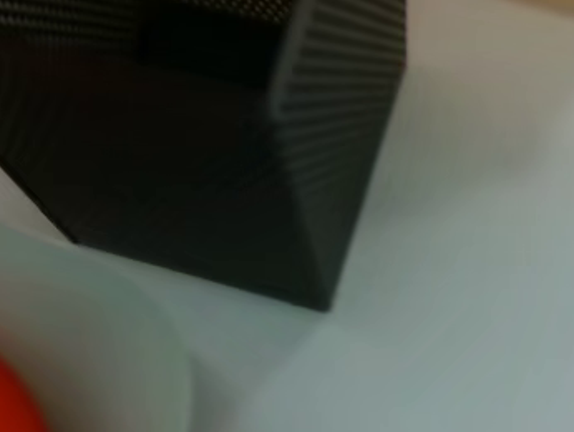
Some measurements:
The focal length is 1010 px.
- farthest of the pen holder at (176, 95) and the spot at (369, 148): spot at (369, 148)
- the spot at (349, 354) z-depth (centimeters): 24
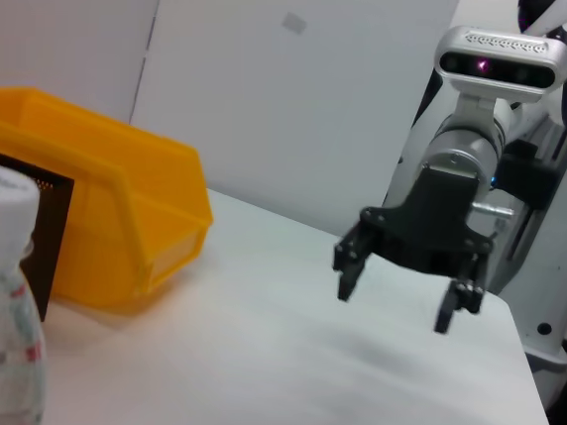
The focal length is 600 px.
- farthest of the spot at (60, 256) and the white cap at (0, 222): spot at (60, 256)
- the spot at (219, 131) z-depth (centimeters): 90
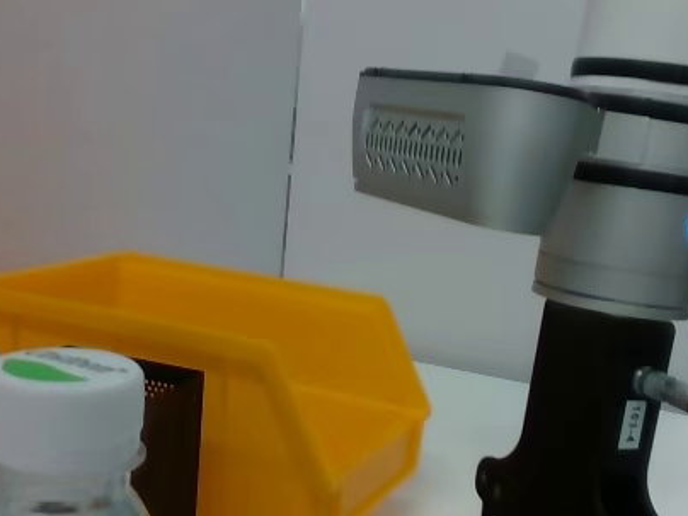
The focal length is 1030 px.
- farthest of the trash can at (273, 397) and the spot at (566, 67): spot at (566, 67)
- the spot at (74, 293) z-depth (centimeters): 61
